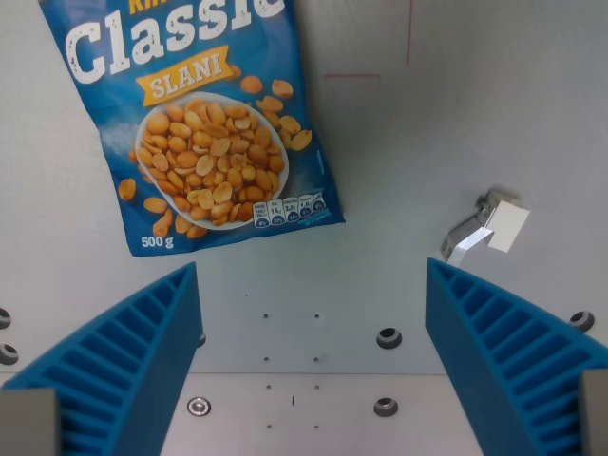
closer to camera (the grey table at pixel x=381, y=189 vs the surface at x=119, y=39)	the surface at x=119, y=39
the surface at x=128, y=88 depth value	26.3 centimetres
